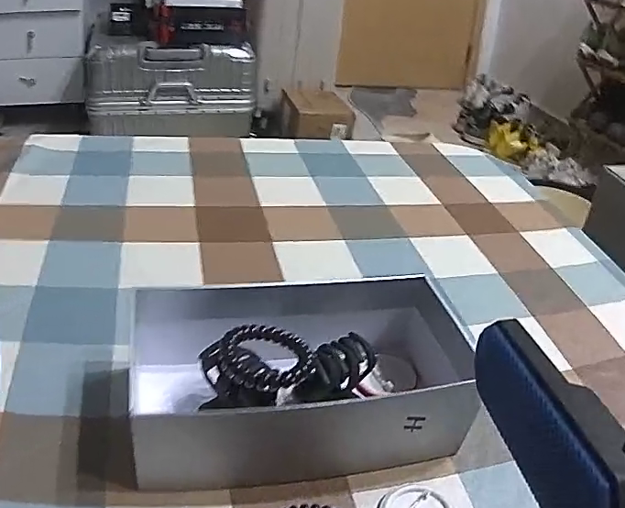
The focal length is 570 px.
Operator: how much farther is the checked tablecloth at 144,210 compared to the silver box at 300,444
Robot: The checked tablecloth at 144,210 is 23.5 centimeters farther back.
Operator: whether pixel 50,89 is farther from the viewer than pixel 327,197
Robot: Yes
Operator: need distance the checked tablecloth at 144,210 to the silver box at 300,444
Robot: ~30.9 centimeters
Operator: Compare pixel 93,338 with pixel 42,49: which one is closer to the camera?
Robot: Pixel 93,338 is nearer the lens.
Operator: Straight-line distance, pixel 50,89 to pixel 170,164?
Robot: I get 126.4 centimeters.
